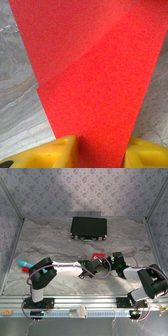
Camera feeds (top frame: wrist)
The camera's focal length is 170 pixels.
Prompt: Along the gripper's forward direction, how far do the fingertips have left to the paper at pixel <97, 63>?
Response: Roughly 1.7 cm ahead of the tips.

